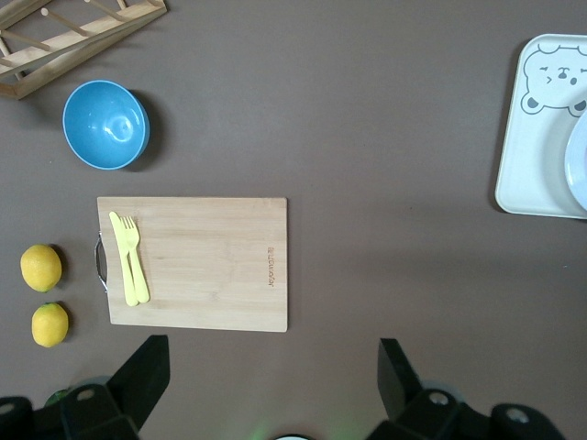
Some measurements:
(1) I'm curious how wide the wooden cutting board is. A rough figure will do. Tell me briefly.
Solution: roughly 32 cm
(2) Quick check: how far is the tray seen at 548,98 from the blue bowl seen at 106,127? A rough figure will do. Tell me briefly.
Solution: 70 cm
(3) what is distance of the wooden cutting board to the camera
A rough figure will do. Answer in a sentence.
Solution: I'd estimate 61 cm.
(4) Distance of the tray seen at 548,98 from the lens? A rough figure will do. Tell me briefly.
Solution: Roughly 54 cm.
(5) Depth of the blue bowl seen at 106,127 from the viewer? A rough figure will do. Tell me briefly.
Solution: Roughly 58 cm.
